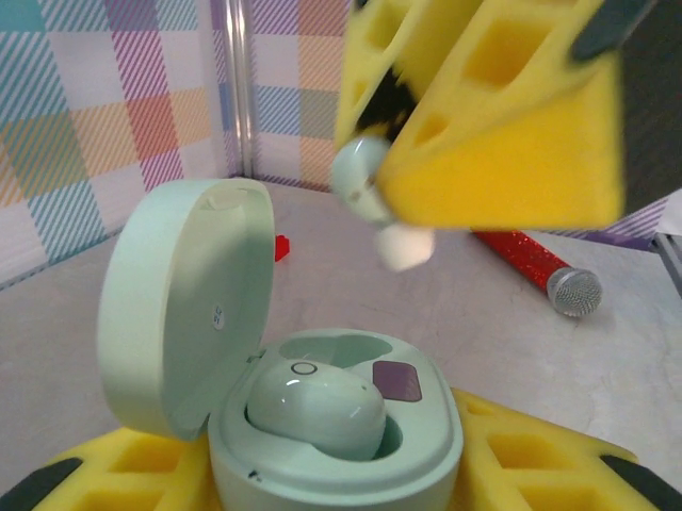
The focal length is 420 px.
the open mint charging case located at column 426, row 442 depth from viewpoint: 0.06 meters
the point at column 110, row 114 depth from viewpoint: 0.57 meters
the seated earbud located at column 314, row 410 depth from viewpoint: 0.06 meters
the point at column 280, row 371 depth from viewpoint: 0.06 meters
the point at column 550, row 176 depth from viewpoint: 0.06 meters
